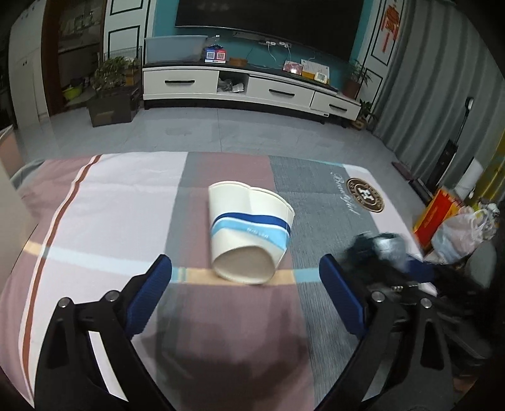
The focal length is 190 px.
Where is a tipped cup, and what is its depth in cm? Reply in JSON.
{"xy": [249, 234], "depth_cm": 13.8}
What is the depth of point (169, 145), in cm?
101.2
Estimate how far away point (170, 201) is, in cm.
20.5
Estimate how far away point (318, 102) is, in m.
1.502
